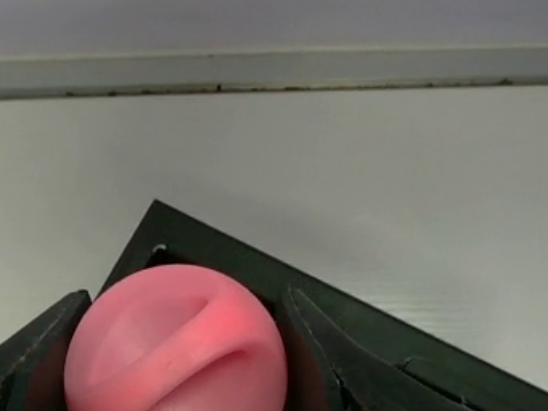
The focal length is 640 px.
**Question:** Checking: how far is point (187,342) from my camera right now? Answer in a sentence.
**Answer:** From the viewpoint of this photo, point (187,342) is 104 millimeters away.

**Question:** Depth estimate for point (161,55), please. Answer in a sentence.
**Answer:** The scene depth at point (161,55) is 427 millimeters.

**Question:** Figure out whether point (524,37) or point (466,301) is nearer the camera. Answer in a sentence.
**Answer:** Comparing point (466,301) with point (524,37), the nearer to the camera is point (466,301).

